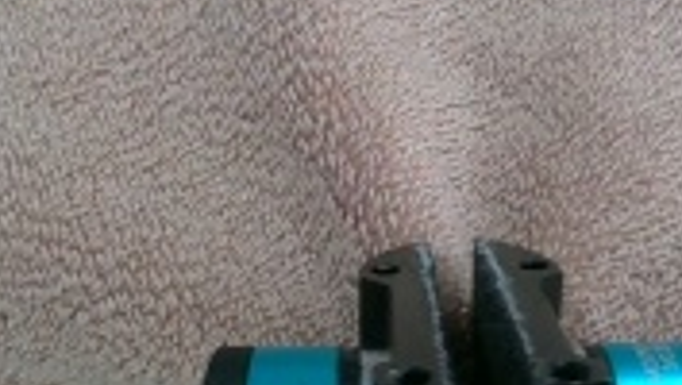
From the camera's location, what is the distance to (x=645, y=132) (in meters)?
0.155

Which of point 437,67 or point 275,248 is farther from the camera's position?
point 437,67

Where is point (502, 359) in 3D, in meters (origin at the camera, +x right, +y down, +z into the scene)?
(0.018, 0.018, 0.090)

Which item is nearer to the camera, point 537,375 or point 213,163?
point 537,375

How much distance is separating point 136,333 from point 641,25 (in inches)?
4.63

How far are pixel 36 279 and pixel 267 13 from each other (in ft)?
0.235

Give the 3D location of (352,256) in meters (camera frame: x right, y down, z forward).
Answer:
(0.002, 0.010, 0.133)

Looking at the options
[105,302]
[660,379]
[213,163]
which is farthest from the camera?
[213,163]

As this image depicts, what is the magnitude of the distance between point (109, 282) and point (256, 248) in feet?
0.077

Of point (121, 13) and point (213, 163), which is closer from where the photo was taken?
point (213, 163)

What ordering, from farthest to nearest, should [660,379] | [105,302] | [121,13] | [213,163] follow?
[121,13] → [213,163] → [105,302] → [660,379]

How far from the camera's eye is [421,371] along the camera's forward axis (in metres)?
0.081

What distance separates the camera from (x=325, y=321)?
0.125 meters

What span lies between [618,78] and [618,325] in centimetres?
6.2

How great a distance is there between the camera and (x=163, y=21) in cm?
17.5

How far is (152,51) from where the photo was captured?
171 millimetres

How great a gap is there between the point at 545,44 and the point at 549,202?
0.141ft

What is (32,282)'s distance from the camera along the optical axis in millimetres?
130

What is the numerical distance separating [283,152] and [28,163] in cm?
4.5

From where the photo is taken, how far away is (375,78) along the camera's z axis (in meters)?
0.161

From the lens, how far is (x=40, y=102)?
0.165 m

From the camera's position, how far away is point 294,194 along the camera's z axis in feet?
0.472

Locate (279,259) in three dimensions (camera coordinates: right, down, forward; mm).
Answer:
(-10, 11, 135)
